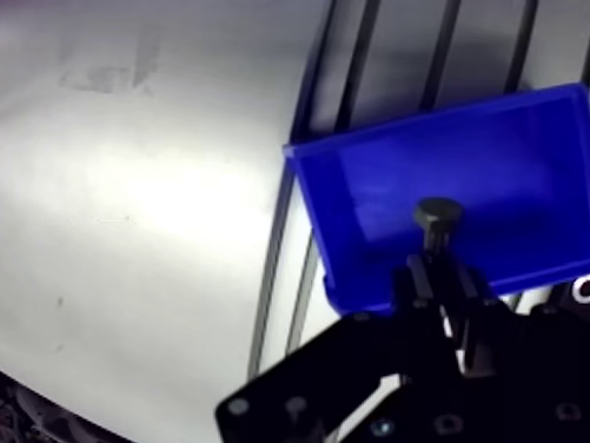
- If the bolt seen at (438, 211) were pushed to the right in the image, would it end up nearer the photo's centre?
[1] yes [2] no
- 2
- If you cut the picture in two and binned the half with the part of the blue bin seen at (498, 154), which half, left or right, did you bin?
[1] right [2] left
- 1
